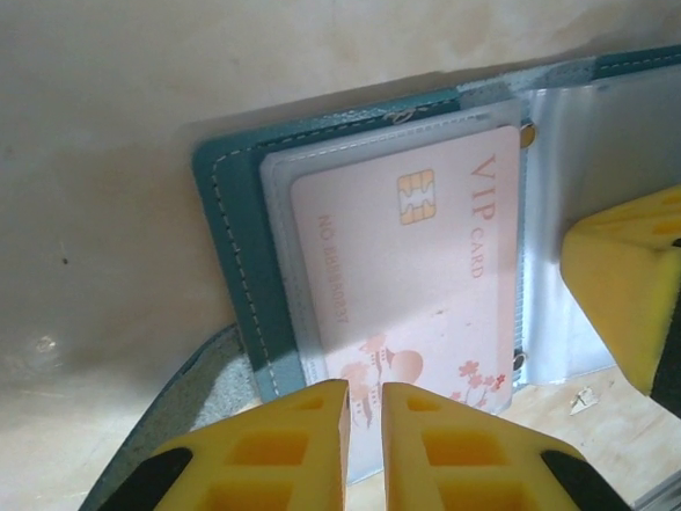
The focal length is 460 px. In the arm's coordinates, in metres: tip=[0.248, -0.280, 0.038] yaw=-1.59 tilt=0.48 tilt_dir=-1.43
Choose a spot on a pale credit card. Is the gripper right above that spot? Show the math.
Pale credit card: at (408, 233)
Going straight down, the gripper lands at: (336, 361)
Gap right in the picture ≈ 0.017 m
Gap up in the picture ≈ 0.029 m
Picture right, in the arm's axes = (cos(yaw), sin(yaw)) = (cos(-1.59), sin(-1.59)) = (-0.019, -1.000)
Picture up, in the arm's axes = (-sin(yaw), cos(yaw)) = (1.000, -0.019)
Move = gap right · picture right + gap up · picture up = 0.017 · (-0.019, -1.000) + 0.029 · (1.000, -0.019) = (0.029, -0.018) m
Goal = tip + move = (0.248, -0.280) + (0.029, -0.018) = (0.277, -0.298) m
Distance to move = √(0.029² + (-0.018)²) = 0.034 m
Lined up (within 0.02 m)? 0.034 ≥ 0.02, so no
